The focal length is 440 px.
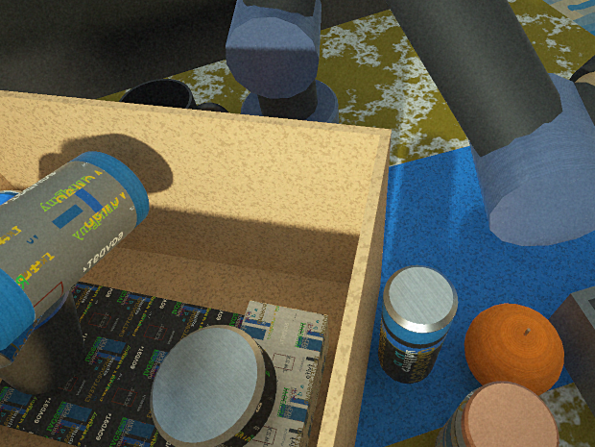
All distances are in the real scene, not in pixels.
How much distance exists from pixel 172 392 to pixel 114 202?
0.447ft

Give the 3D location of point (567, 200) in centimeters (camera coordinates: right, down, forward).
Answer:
(20.6, -1.8, 32.1)

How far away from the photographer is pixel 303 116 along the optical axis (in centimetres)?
57.0

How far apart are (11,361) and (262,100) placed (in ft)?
1.242

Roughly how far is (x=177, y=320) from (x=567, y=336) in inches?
14.48

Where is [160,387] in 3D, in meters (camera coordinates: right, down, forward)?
(-0.095, 0.115, 0.318)

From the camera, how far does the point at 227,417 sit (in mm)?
292

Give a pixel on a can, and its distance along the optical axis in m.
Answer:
[213,391], 0.305 m

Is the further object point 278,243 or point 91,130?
point 278,243

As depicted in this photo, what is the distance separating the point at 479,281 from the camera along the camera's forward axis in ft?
1.481

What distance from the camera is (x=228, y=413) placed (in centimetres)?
29.3

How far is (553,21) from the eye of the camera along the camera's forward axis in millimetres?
697

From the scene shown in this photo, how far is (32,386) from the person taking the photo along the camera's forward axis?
39.8 cm

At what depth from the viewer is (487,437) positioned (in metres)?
0.257

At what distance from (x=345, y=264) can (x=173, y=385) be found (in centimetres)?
19.3

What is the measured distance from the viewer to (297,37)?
0.455 meters
